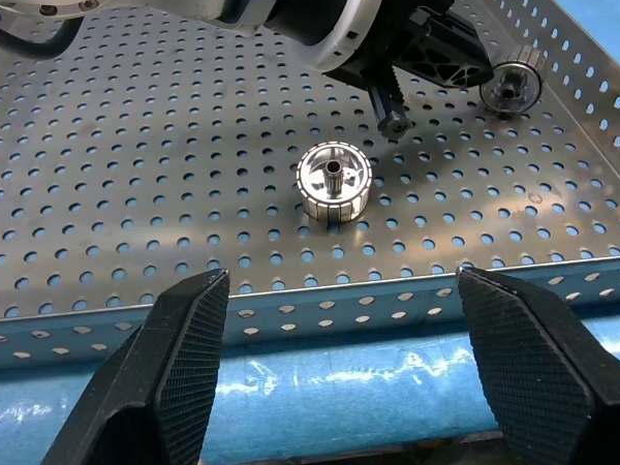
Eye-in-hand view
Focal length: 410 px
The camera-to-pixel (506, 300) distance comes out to 3.3 inches.
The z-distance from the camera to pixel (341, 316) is 7.4 inches.
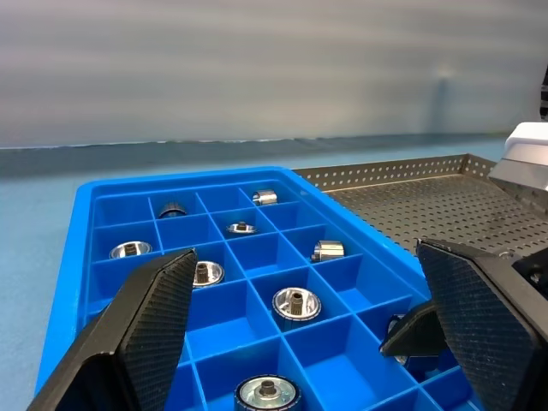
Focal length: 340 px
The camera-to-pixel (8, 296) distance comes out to 10.1 inches.
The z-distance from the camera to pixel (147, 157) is 22.7 inches.
